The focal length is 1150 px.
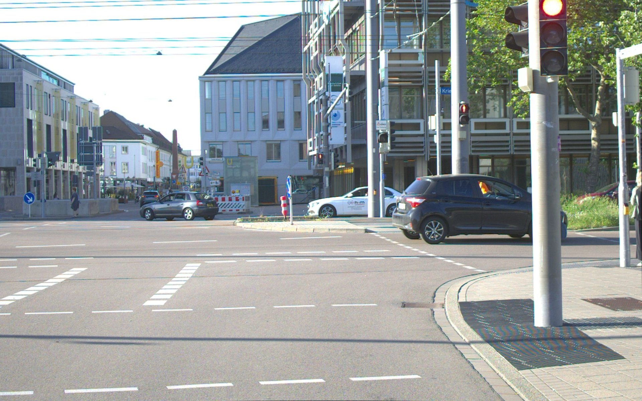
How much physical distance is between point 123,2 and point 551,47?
3067 centimetres

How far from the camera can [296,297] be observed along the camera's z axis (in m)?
14.4

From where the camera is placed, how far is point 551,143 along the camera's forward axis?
6747cm

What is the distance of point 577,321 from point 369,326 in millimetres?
2163

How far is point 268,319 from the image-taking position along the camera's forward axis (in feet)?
40.4

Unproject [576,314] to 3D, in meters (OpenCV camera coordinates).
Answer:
(2.81, 1.28, 12.50)

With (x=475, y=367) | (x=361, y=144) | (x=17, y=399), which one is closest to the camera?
(x=17, y=399)

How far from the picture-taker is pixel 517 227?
82.4ft

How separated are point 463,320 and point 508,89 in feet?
186

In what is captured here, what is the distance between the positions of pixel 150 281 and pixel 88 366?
792 centimetres

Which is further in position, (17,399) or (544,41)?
(544,41)

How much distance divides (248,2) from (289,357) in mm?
25654

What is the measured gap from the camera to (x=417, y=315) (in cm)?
1269

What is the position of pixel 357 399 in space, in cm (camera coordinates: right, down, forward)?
(27, 139, 789)

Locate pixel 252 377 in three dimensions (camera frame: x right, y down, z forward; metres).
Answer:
(-0.51, 1.37, 8.76)

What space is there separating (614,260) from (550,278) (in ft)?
13.9

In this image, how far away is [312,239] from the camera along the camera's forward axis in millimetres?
26576

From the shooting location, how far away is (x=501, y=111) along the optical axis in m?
70.5

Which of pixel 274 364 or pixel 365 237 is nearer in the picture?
pixel 274 364

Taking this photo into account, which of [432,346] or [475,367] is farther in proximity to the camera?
[432,346]

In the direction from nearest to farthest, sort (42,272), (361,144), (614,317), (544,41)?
(614,317) < (42,272) < (544,41) < (361,144)

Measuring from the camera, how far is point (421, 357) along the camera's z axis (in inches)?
383

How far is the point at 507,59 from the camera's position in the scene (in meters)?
59.1
